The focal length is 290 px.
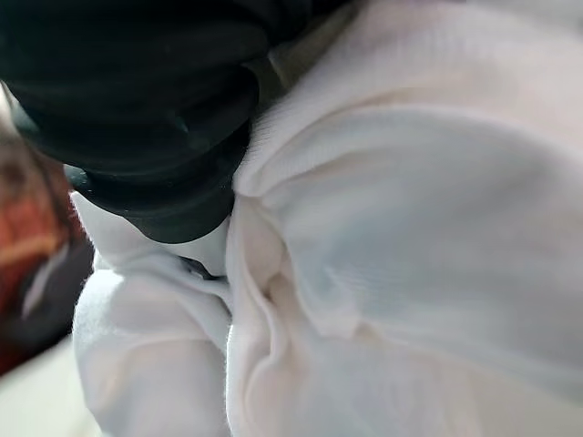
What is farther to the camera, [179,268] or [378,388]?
[179,268]

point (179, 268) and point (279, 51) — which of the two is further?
point (179, 268)

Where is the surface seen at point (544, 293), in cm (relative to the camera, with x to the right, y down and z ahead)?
(5.4, 1.3, 5.9)

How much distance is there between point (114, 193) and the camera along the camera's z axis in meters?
0.065

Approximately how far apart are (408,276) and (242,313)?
42 millimetres

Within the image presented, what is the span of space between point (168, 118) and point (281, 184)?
2.7 centimetres

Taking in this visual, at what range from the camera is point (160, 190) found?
6.4cm

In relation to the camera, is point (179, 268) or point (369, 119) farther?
point (179, 268)

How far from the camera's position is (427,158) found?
6.2 centimetres

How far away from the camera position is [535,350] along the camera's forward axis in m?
0.061

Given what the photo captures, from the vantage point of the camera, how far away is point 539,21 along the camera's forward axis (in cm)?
5.4

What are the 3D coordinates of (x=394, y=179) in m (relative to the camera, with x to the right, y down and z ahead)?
(0.026, -0.011, 0.064)

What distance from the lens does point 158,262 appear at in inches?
3.71

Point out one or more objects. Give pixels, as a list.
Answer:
- white cloth (410,228)

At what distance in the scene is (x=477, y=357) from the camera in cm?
6.6

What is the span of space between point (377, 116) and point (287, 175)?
2.3 cm

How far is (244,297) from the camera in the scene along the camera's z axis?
0.248ft
